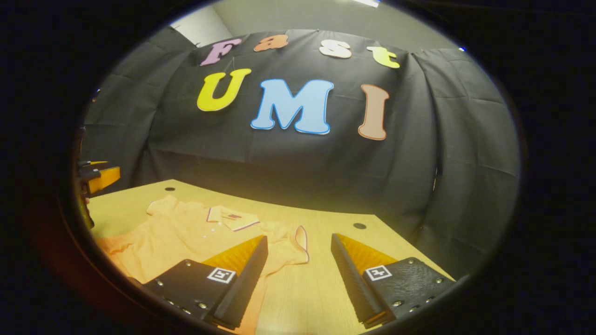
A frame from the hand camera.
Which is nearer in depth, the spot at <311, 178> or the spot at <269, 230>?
The nearer one is the spot at <269, 230>.
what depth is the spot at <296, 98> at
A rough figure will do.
Close to 597 millimetres.
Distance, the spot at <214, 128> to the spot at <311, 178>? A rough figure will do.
Approximately 548 millimetres.
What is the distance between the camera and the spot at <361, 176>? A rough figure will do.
Estimated at 597 millimetres.
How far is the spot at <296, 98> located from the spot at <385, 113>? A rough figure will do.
I'd say 417 millimetres.
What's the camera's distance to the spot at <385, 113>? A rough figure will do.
Approximately 551 millimetres.
